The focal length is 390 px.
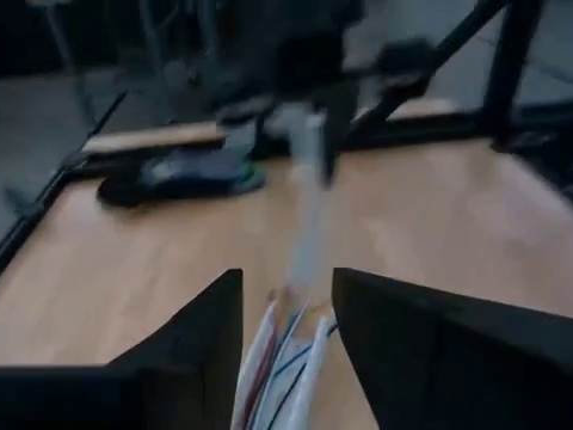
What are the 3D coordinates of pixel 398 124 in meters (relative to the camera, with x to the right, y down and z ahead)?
(0.191, -0.155, 0.683)

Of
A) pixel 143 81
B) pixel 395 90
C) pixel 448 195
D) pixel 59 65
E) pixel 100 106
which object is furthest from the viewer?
pixel 59 65

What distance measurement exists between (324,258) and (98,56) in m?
3.872

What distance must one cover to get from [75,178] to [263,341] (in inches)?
19.05

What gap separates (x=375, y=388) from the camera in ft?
0.281

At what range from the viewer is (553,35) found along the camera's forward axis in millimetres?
3426

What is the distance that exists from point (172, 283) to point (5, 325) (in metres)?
0.186

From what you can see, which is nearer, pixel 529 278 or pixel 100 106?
pixel 529 278

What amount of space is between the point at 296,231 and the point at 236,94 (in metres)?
0.225

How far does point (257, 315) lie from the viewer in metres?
0.390

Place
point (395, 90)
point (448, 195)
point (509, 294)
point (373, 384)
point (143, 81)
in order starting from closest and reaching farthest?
point (373, 384)
point (395, 90)
point (509, 294)
point (448, 195)
point (143, 81)

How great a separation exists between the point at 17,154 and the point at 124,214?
289.6 cm

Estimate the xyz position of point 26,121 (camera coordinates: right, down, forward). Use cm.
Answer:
(-237.2, -85.8, 334.1)

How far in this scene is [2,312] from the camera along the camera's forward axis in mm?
412

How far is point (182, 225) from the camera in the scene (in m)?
0.526

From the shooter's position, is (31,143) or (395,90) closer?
(395,90)

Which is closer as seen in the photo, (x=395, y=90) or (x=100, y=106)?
(x=395, y=90)

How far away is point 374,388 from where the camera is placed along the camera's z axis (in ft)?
0.283

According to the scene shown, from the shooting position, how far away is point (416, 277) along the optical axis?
0.422 meters

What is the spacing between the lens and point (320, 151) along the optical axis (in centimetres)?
31.3

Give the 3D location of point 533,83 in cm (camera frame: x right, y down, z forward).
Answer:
(162.2, -87.2, 267.1)

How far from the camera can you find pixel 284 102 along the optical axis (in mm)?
312

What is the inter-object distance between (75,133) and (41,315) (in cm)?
307.1
